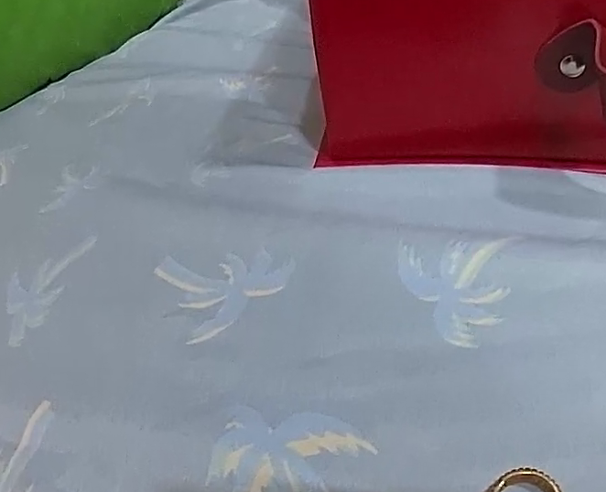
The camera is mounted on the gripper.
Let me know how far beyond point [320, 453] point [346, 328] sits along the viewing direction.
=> 1.2 inches farther.
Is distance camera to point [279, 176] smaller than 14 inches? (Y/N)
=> Y
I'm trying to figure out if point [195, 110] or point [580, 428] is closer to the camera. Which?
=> Point [580, 428] is closer.
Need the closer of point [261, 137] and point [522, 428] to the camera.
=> That would be point [522, 428].
